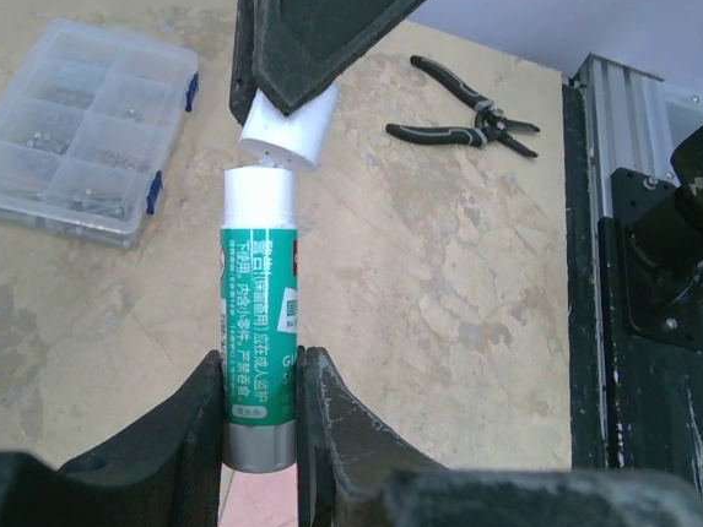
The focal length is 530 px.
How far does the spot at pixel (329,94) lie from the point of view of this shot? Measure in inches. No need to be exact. Its depth is about 5 in.
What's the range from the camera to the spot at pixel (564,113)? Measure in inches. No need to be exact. Close to 25 in.
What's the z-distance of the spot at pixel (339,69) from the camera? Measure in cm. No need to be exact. It's roughly 12 cm from the lens.
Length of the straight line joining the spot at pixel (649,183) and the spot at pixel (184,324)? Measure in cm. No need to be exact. Looks like 49 cm.
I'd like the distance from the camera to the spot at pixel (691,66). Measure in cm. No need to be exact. 69 cm from the camera.
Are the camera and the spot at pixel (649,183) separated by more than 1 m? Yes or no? no
